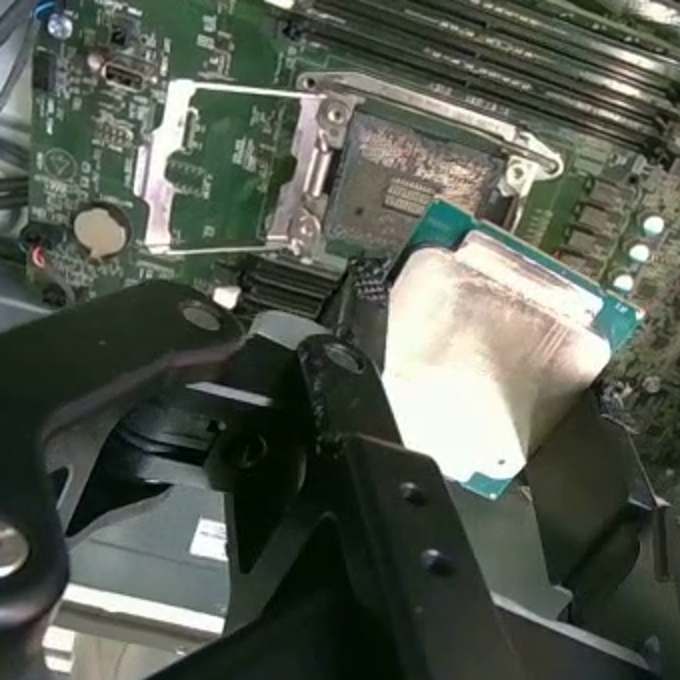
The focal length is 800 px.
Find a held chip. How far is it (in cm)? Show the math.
Position in the image: (485, 363)
Edges: (389, 303), (567, 407)
Span in pixels = sqrt((567 - 389)^2 + (407 - 303)^2) = 206 px
Physical span: about 4.0 cm
Depth = focal length * physical span / span in pixels = 800 * 4.0 / 206 = 15.5 cm
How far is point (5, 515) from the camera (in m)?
0.063
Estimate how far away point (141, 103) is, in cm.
28.9
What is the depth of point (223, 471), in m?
0.107
